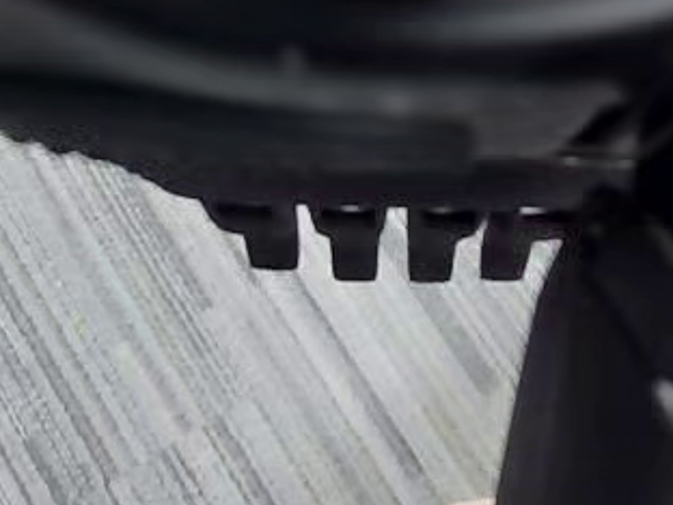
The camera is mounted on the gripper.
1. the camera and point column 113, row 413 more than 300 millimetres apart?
yes
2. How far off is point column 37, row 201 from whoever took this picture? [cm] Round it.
60 centimetres
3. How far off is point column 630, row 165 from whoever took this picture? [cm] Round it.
6 centimetres
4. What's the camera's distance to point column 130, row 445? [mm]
556 millimetres
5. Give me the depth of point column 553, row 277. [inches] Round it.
3 inches
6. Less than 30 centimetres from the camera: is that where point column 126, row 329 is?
no
